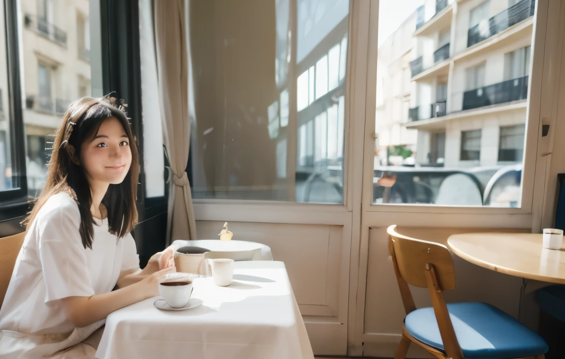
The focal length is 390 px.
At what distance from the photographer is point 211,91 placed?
2.35 meters

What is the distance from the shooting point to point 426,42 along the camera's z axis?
2.25 meters

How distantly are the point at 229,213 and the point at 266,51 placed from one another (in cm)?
98

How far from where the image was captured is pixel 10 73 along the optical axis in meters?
1.32

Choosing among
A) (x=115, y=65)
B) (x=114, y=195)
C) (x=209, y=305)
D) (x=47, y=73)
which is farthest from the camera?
(x=115, y=65)

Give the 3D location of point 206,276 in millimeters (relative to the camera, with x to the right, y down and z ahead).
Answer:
(-240, 308, 1228)

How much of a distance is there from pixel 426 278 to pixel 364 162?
0.95 m

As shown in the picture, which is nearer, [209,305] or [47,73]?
[209,305]

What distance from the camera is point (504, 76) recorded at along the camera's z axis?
2.20 m

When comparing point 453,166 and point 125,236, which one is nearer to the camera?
point 125,236

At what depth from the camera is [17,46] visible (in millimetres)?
1349

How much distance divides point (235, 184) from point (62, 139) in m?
1.33

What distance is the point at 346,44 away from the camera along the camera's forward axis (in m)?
2.24

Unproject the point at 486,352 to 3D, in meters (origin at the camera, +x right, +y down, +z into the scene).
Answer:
(0.73, 0.62, 1.35)

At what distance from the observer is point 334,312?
2266 mm

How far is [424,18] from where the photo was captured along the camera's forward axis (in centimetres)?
224

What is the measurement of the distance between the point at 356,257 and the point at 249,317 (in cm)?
147

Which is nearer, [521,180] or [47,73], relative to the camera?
[47,73]

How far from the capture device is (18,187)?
135 centimetres

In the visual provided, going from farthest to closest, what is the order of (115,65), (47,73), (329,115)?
(329,115) > (115,65) > (47,73)

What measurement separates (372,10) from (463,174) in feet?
3.52

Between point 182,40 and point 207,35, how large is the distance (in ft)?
0.78

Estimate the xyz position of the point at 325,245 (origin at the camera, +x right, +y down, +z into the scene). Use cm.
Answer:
(26, 39, 226)
